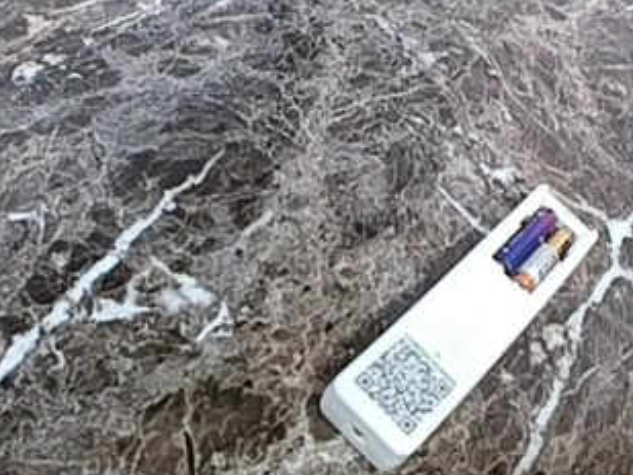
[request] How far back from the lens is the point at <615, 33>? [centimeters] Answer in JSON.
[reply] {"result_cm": 44.9}
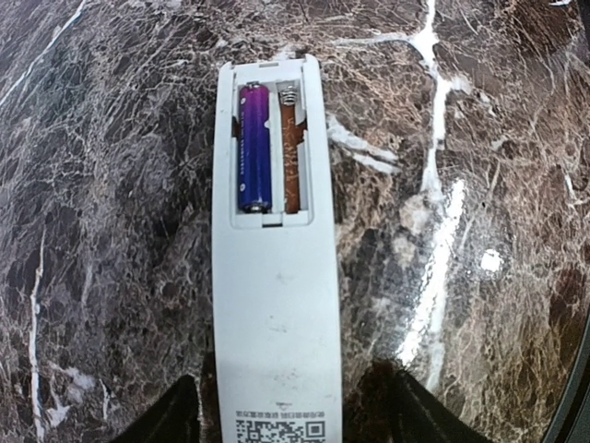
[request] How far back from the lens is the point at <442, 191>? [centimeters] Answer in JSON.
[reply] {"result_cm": 10.7}
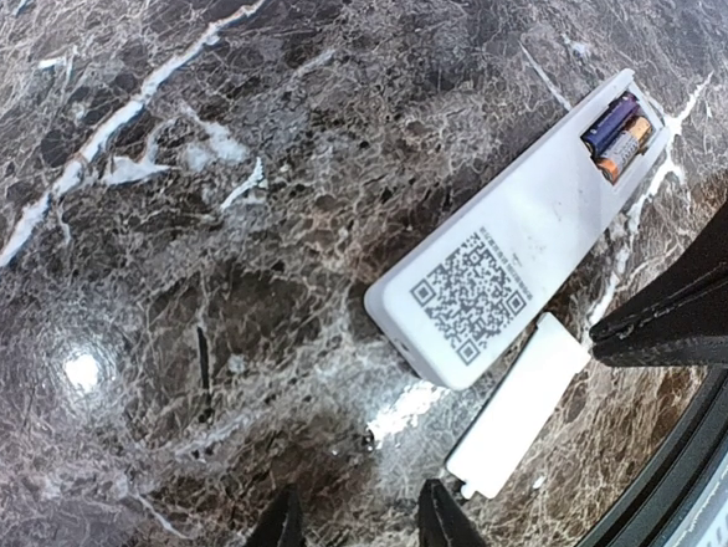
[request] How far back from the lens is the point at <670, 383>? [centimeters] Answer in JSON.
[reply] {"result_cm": 15.4}
